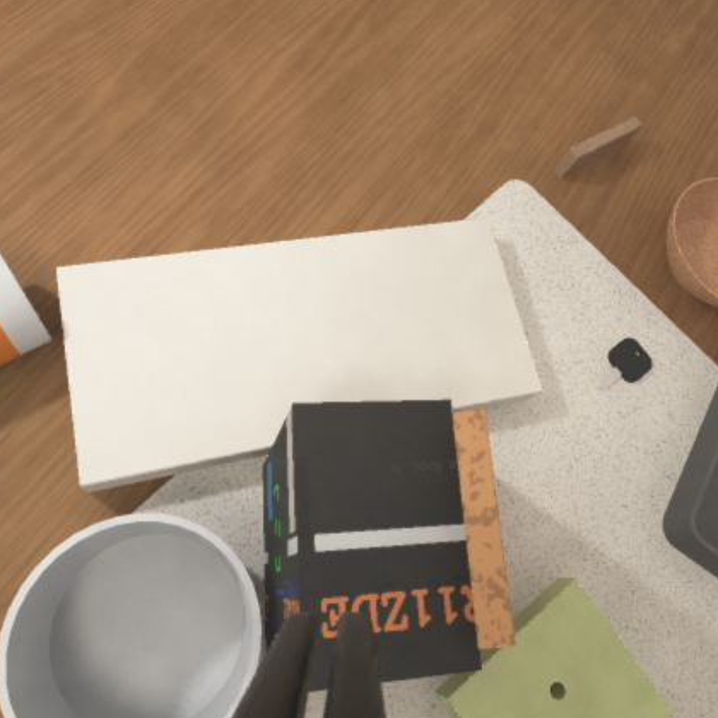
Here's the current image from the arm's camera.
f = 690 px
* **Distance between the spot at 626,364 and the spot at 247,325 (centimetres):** 23.3
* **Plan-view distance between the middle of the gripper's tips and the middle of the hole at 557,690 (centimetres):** 15.7
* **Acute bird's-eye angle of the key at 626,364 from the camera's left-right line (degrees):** 38
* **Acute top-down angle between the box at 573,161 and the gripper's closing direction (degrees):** 33
